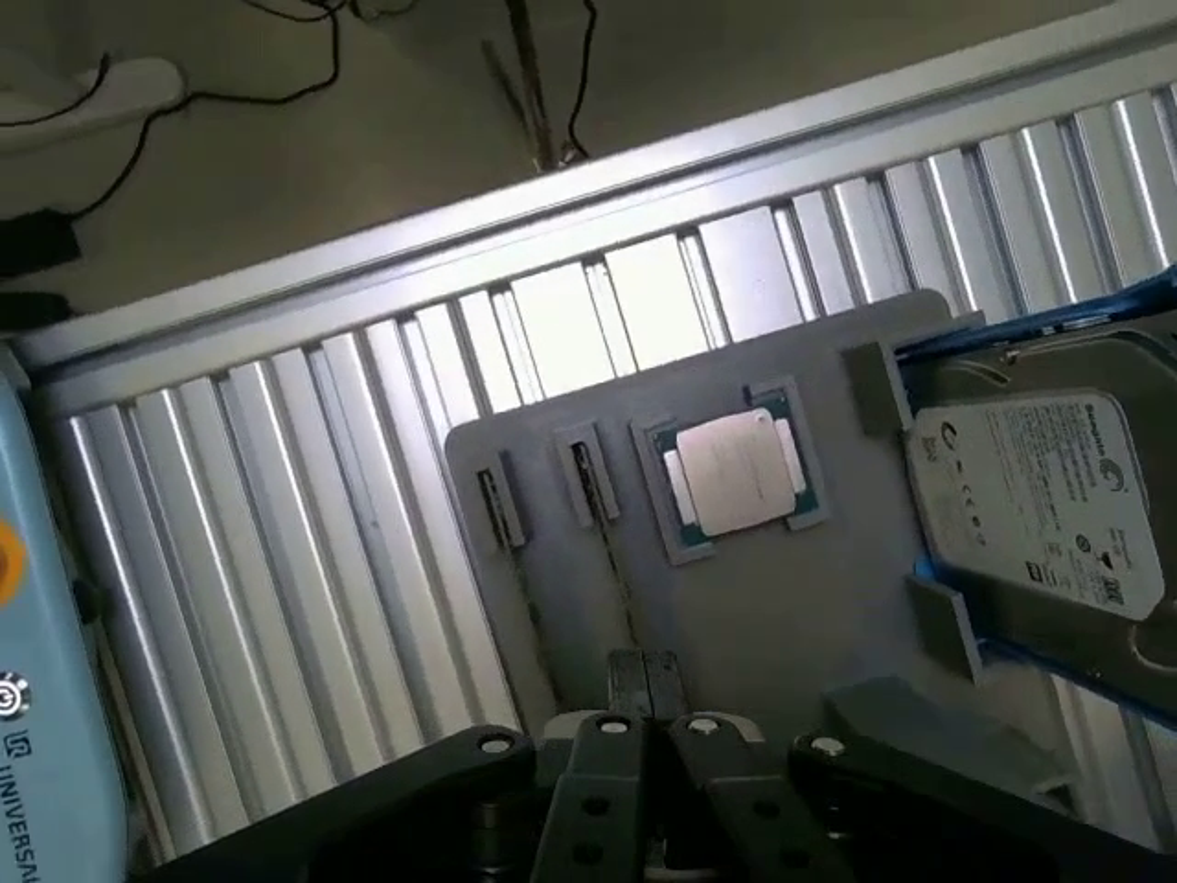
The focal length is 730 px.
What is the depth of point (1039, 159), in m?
0.292
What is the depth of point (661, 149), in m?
0.293
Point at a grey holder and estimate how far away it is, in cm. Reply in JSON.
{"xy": [773, 607], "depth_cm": 28.6}
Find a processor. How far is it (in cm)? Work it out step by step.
Pixel: (736, 475)
Endpoints: (669, 489), (803, 456)
Size in the image = √((803 - 669)² + (489 - 456)²) = 138 px
Physical size ≈ 5.2 cm
Distance from the camera = focal length · physical size / size in the image = 730 · 5.2 / 138 = 27.5 cm
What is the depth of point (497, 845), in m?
0.097
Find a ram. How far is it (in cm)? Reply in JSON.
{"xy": [611, 561], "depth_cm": 28.5}
